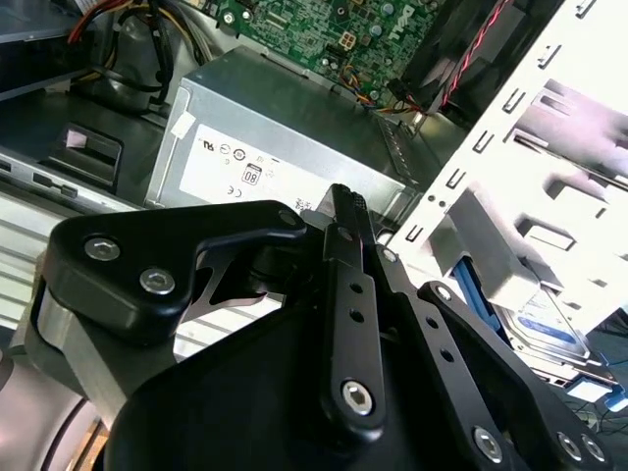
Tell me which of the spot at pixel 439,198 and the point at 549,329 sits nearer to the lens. The spot at pixel 439,198
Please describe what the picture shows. The picture shows a black mechanical gripper in front of an opened desktop computer, with a metal power supply, a green circuit board and assorted cables visible inside.
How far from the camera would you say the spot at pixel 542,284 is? 0.396 m
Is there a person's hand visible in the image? No, a person's hand is not visible in the image.
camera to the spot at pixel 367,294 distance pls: 0.092 m
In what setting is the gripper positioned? The gripper is positioned over the open interior of a computer case.
